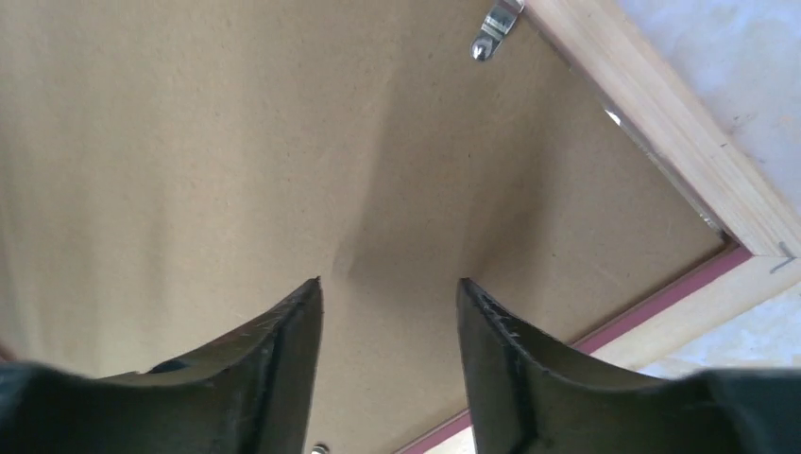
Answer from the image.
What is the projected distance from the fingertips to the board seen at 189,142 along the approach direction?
5.5cm.
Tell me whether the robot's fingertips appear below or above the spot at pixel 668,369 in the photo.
Above.
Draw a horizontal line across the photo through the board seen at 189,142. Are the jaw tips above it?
No.
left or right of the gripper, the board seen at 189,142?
Left.
